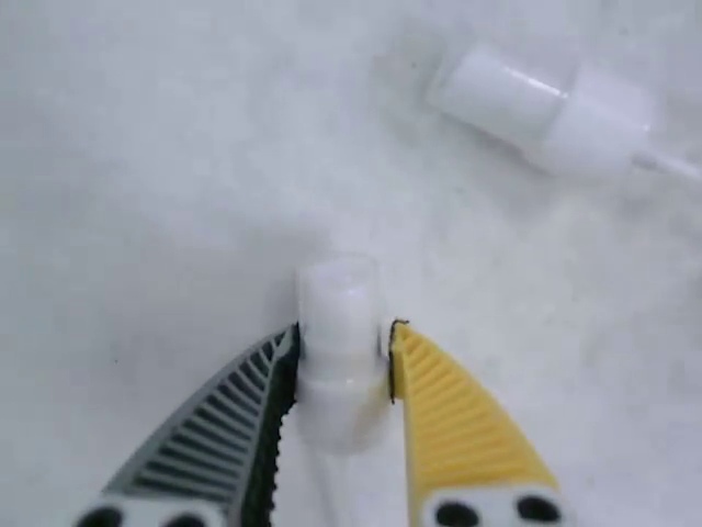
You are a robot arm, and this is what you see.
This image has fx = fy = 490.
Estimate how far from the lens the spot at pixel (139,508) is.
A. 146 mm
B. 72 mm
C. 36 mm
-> B. 72 mm
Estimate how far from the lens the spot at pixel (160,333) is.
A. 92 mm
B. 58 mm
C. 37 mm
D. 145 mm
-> D. 145 mm
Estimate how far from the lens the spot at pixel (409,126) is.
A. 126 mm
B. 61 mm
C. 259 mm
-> A. 126 mm
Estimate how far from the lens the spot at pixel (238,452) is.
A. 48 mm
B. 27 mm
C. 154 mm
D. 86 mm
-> D. 86 mm
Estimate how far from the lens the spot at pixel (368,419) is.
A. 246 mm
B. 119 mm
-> B. 119 mm
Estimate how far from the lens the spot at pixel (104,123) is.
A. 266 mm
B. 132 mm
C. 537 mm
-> B. 132 mm
